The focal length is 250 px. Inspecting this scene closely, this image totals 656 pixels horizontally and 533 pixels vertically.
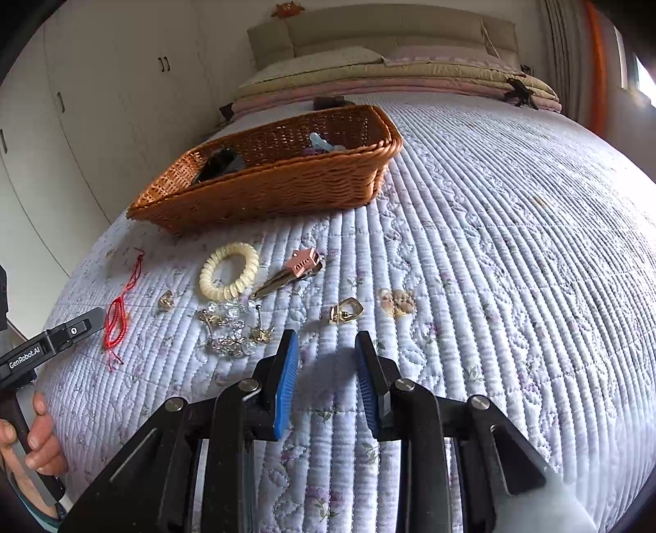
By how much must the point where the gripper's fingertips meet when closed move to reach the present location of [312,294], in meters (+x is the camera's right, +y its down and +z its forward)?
(-0.011, -0.022, 0.035)

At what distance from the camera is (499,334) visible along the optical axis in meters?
0.115

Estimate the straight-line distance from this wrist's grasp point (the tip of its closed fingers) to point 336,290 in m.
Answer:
0.041

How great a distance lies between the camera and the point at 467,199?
206mm

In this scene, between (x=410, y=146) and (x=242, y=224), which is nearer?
(x=242, y=224)

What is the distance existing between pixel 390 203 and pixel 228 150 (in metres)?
0.195

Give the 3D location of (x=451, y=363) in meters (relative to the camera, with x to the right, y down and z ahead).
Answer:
(0.064, 0.047, 0.112)

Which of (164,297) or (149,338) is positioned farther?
(164,297)

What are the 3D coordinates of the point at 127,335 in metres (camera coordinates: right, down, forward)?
(-0.174, 0.055, 0.164)

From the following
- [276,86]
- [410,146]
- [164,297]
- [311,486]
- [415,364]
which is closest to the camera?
[311,486]

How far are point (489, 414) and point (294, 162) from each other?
0.179m

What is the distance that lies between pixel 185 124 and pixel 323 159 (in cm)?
179.7

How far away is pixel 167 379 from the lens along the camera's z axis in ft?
0.436

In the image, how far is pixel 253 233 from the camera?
0.223 m

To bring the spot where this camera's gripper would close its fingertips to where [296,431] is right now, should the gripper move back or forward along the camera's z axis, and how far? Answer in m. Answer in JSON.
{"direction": "back", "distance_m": 0.024}

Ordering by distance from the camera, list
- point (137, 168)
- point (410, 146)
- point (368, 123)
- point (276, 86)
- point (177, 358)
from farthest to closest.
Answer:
1. point (137, 168)
2. point (276, 86)
3. point (410, 146)
4. point (368, 123)
5. point (177, 358)

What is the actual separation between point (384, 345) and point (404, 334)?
1.3cm

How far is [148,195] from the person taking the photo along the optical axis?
23.8 centimetres

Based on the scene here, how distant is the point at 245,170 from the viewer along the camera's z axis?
0.565ft

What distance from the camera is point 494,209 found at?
0.189 m

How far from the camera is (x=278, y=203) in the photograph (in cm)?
21.6

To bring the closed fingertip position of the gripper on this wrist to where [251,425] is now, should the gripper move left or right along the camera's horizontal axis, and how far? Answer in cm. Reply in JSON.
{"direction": "left", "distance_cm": 2.4}

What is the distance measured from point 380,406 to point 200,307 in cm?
15.4

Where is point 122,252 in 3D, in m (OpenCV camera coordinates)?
(-0.294, -0.029, 0.274)

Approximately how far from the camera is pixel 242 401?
0.070 m

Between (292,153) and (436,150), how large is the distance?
0.655 ft

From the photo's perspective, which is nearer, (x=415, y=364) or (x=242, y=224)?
(x=415, y=364)
